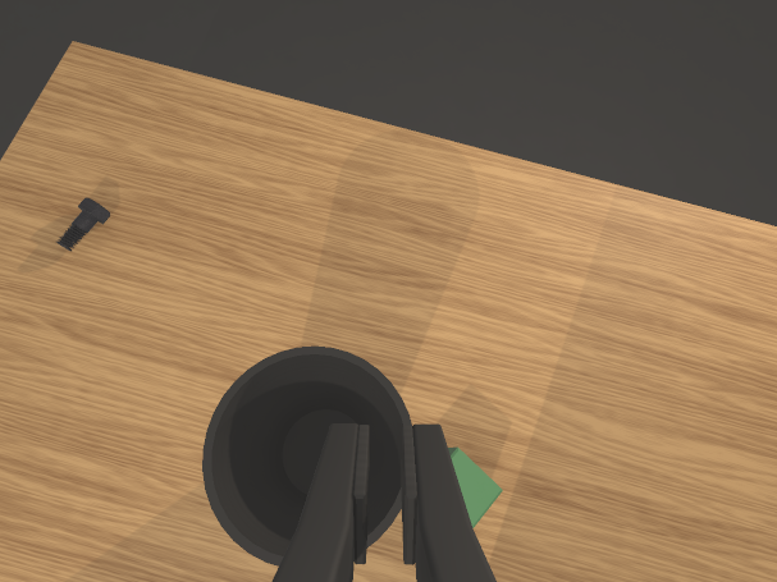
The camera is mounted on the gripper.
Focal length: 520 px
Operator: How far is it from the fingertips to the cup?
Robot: about 203mm
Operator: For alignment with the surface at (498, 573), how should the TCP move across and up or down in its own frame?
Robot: right 56mm, then down 175mm
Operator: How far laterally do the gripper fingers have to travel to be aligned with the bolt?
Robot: left 173mm
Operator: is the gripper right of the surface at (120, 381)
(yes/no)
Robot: yes
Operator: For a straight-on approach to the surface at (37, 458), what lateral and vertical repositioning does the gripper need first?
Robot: left 179mm, then down 123mm
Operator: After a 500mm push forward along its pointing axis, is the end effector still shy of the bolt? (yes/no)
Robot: no
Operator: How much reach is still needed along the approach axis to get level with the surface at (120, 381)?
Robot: about 174mm
